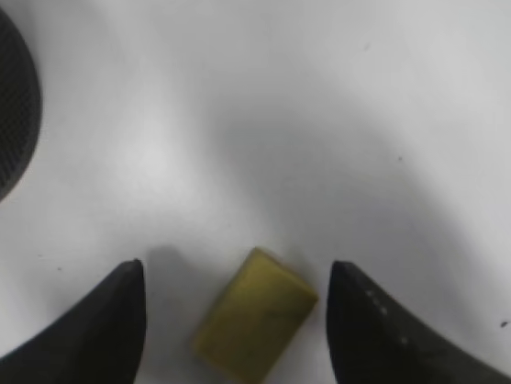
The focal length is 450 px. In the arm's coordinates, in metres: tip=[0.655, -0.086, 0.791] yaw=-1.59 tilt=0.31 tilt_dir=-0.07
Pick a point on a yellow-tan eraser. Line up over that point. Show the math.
Yellow-tan eraser: at (255, 318)
Where the gripper would land: (235, 293)
Gap right in the image: about 0.005 m
Gap up in the image: about -0.008 m
Image right, in the arm's axes = (cos(yaw), sin(yaw)) = (cos(-1.59), sin(-1.59)) = (-0.019, -1.000)
Image up, in the arm's axes = (-sin(yaw), cos(yaw)) = (1.000, -0.019)
Move = gap right * image right + gap up * image up = 0.005 * (-0.019, -1.000) + (-0.008) * (1.000, -0.019) = (-0.008, -0.005) m
New position = tip + move = (0.655, -0.086) + (-0.008, -0.005) = (0.647, -0.091) m
Length of the move = sqrt((-0.008)^2 + (-0.005)^2) = 0.009 m
Lined up to begin with (within 0.02 m)? 0.009 < 0.02, so yes
